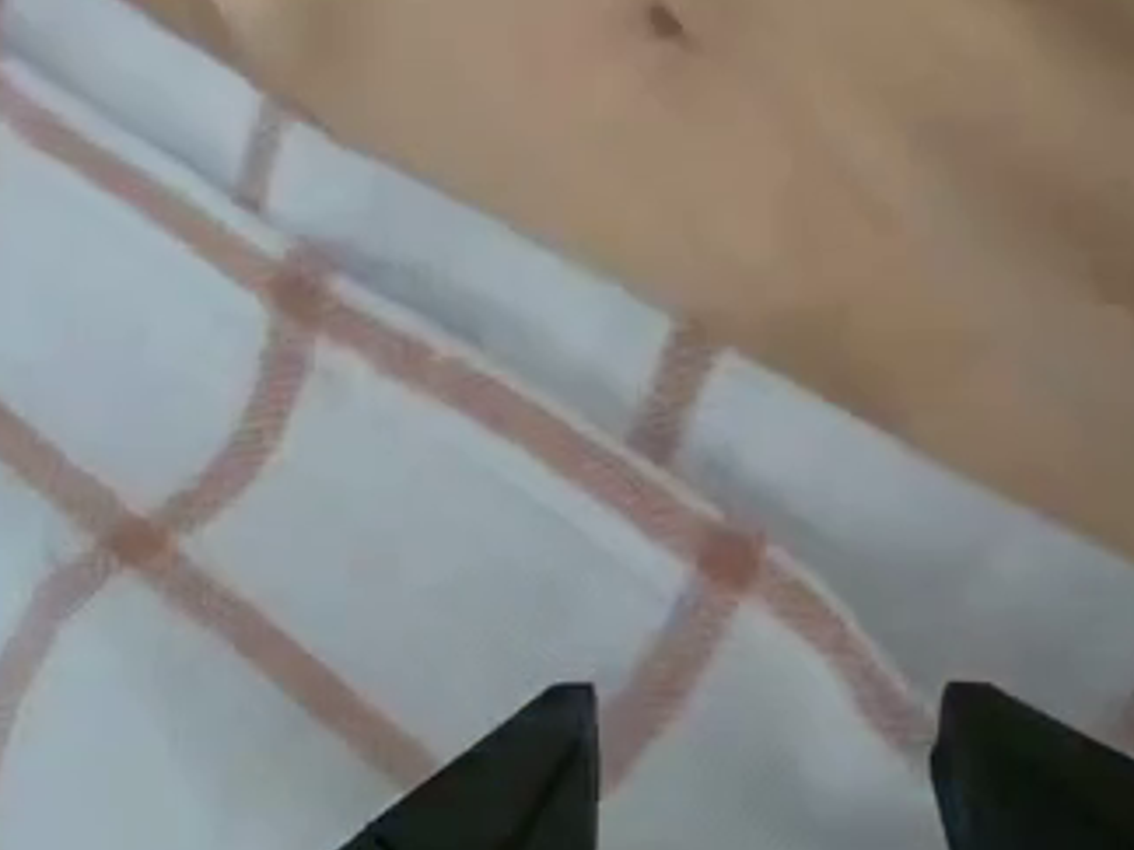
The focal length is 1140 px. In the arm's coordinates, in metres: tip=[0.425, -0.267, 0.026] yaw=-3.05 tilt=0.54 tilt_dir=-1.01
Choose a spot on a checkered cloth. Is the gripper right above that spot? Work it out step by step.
Checkered cloth: at (134, 470)
Where the gripper would land: (828, 728)
Error right in the picture: about -0.097 m
Error up in the picture: about 0.036 m
Picture right, in the arm's axes = (cos(yaw), sin(yaw)) = (cos(-3.05), sin(-3.05)) = (-0.996, -0.091)
Picture up, in the arm's axes = (-sin(yaw), cos(yaw)) = (0.091, -0.996)
Move = error right * picture right + error up * picture up = -0.097 * (-0.996, -0.091) + 0.036 * (0.091, -0.996) = (0.100, -0.027) m
Goal = tip + move = (0.425, -0.267) + (0.100, -0.027) = (0.525, -0.294) m
Length of the move = sqrt(0.100^2 + (-0.027)^2) = 0.104 m
Lined up (within 0.02 m)? 0.104 >= 0.02, so no
